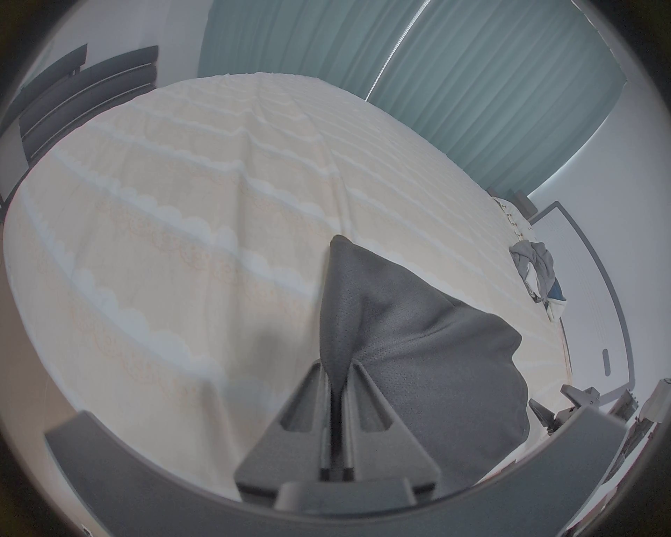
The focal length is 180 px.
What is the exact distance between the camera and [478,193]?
2.520 feet

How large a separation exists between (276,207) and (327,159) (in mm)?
125

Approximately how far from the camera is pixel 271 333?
0.10m

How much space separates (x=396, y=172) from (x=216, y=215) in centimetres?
32.0

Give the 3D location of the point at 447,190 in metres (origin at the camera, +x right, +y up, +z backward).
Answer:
(0.318, 0.220, -0.435)

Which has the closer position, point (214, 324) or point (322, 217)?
point (214, 324)

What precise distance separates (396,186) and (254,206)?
237 millimetres

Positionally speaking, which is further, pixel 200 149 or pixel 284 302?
pixel 200 149

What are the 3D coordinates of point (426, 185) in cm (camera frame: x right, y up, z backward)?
(20.6, 18.6, -35.8)

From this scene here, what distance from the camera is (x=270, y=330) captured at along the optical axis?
101 mm

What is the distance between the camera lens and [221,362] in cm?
8.1

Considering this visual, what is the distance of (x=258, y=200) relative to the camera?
0.14 m

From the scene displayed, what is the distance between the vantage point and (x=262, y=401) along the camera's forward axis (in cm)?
8.1

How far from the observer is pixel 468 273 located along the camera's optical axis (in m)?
0.25

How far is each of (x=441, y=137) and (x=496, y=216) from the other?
85.6 cm

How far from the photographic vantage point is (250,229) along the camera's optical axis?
0.13 m

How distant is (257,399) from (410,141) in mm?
858

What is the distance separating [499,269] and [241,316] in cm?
51.8

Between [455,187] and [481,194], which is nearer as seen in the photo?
[455,187]

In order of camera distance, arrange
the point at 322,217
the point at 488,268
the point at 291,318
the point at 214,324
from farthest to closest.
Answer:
1. the point at 488,268
2. the point at 322,217
3. the point at 291,318
4. the point at 214,324

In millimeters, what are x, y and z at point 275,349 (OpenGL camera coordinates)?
(-34, -46, -97)

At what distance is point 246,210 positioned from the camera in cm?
13.4

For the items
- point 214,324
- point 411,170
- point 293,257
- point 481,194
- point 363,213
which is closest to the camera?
point 214,324
